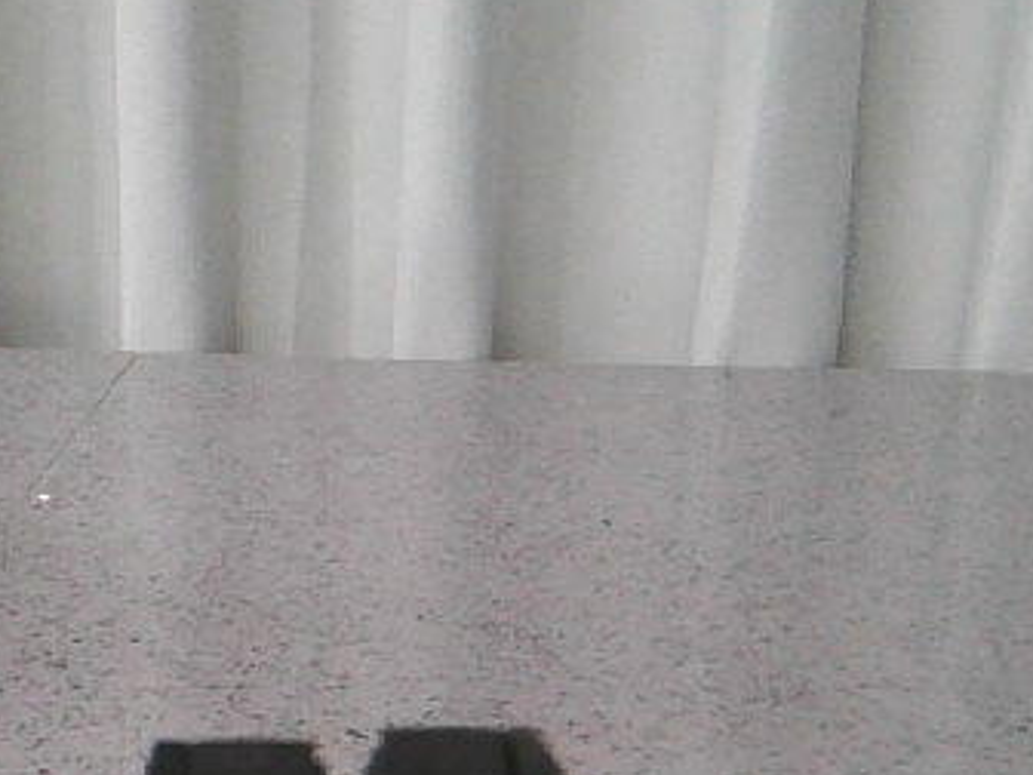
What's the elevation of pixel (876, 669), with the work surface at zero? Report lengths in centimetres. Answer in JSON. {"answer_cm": 0.0}
